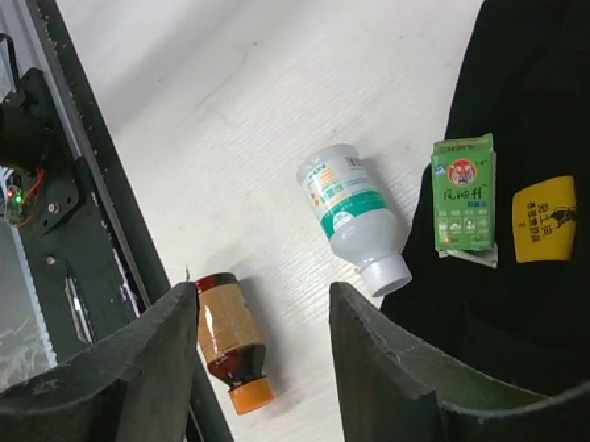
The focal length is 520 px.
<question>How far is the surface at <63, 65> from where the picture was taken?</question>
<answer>57.6 cm.</answer>
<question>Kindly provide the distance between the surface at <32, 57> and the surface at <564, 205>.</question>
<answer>58.6 cm.</answer>
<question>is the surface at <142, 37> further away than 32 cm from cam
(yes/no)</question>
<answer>Yes.</answer>
